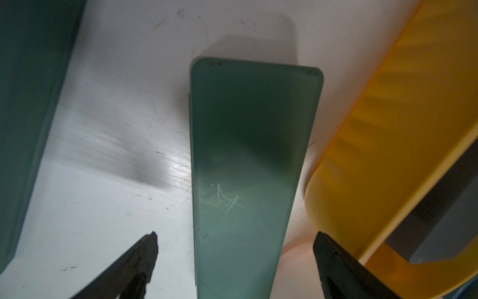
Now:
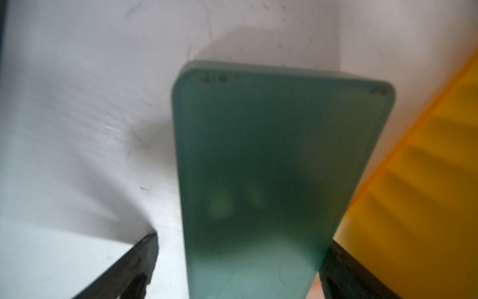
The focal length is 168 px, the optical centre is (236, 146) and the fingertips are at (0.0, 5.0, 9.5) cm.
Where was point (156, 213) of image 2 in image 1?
[167, 173]
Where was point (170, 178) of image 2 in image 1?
[178, 144]
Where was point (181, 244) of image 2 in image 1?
[187, 200]
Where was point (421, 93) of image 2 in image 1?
[355, 80]
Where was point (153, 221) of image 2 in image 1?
[165, 180]
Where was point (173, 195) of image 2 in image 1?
[180, 158]
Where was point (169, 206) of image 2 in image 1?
[176, 168]
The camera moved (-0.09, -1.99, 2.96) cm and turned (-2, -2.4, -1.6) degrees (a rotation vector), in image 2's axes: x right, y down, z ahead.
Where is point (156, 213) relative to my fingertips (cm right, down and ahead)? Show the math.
Match in image 1: (167, 173)
Lens distortion: small
With the camera's turn undone = (167, 173) rotated by (2, 2.4, 1.6) degrees = (175, 165)
Parallax in y = 165 − 213 = -48 px
Pixels from centre = 165 − 146 = 19 px
Depth = (focal length × move down − pixels from centre × move ahead) ÷ parallax = (168 × (-1.99) − 19 × 2.96) ÷ (-48) = (-334.32 − 56.24) ÷ (-48) = -390.56 ÷ (-48) = 8.1 cm
Right of the camera ≈ -3.8 cm
Down from the camera ≈ 3.0 cm
From the fingertips = (right, down, depth) − fingertips = (-3.8, 3.0, 8.1) − (0.0, 5.0, 9.5) = (-3.8, -2.0, -1.4) cm
Between the fingers? no
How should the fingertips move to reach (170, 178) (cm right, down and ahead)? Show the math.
Match in image 1: (178, 144)
Lens distortion: small
With the camera's turn undone = (178, 144) rotated by (2, 2.4, 1.6) degrees = (186, 137)
Parallax in y = 137 − 178 = -41 px
Pixels from centre = 137 − 146 = -9 px
Depth = (focal length × move down − pixels from centre × move ahead) ÷ parallax = (168 × (-1.99) − (-9) × 2.96) ÷ (-41) = (-334.32 − (-26.64)) ÷ (-41) = -307.68 ÷ (-41) = 7.5 cm
Right of the camera = (x − centre x) × depth ÷ focal length = (170 − 236) × 7.5 ÷ 168 = -2.9 cm
Down from the camera = (y − centre y) × depth ÷ focal length = (178 − 146) × 7.5 ÷ 168 = 1.4 cm
From the fingertips = (right, down, depth) − fingertips = (-2.9, 1.4, 7.5) − (0.0, 5.0, 9.5) = (-2.9, -3.6, -2.0) cm
Between the fingers? no
